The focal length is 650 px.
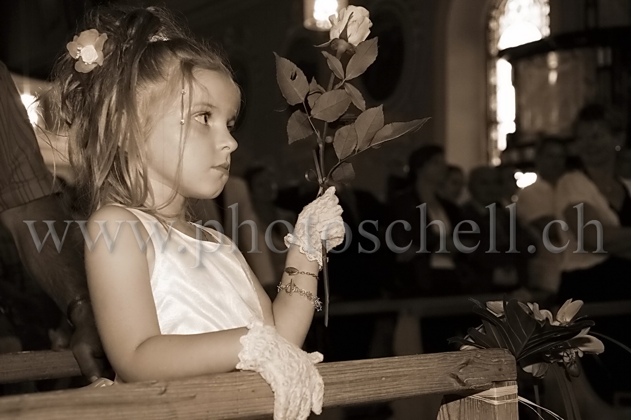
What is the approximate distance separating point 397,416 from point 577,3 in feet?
9.26

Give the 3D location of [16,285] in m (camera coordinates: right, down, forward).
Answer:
(-1.05, 0.27, 2.30)

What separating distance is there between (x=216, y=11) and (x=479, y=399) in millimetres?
3088

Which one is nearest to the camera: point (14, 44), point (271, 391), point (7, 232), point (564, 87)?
point (271, 391)

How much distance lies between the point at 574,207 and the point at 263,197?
6.18ft

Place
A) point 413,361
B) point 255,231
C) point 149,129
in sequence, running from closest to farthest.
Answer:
point 413,361, point 149,129, point 255,231

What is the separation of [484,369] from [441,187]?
3.37 m

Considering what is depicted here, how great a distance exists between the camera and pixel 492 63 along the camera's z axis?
4598mm

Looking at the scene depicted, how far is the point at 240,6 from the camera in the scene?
400cm

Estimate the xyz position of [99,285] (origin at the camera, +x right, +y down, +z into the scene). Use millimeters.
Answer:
(-344, 121, 1042)

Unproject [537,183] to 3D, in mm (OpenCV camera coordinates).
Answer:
(1420, -173, 4191)

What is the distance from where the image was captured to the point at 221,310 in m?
1.19

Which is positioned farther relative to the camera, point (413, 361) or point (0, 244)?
point (0, 244)

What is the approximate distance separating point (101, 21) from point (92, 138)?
0.26 m

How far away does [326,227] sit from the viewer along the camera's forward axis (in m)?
1.26

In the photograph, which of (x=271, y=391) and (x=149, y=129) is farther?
(x=149, y=129)

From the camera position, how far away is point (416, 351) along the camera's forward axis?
3.89 m

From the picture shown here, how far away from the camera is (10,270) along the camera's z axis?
2285 mm

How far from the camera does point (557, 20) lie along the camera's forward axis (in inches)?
169

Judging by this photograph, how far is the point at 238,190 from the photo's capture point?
12.2 feet

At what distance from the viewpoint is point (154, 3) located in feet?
10.0

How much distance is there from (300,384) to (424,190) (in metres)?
3.64

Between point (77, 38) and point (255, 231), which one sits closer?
point (77, 38)
